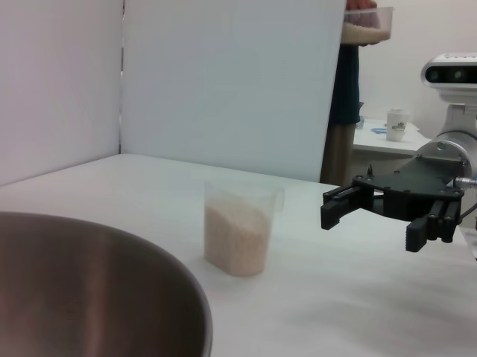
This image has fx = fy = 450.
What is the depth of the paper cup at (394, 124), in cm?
170.5
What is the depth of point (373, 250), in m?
0.52
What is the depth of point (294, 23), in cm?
76.2
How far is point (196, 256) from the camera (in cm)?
45.3
